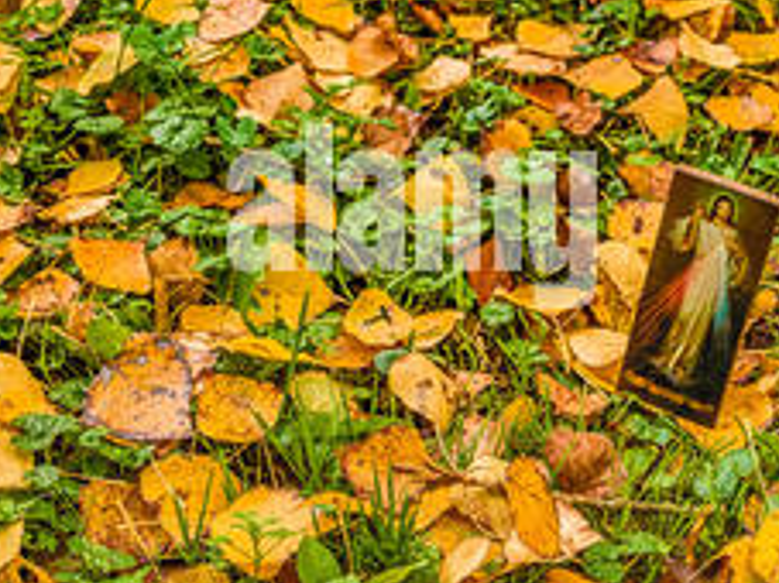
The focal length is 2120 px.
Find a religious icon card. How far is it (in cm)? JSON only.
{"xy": [698, 293], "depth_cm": 85.3}
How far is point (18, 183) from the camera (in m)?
1.007
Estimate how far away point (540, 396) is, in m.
0.918
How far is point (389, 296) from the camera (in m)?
0.950
